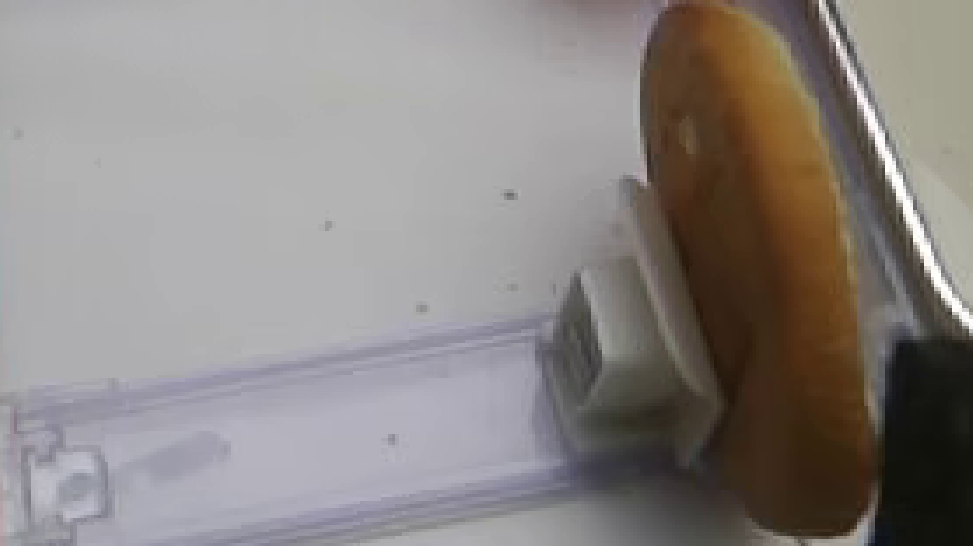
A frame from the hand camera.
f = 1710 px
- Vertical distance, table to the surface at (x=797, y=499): 0.055 m
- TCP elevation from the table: 0.204 m
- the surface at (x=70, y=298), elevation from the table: 0.000 m
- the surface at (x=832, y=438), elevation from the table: 0.071 m
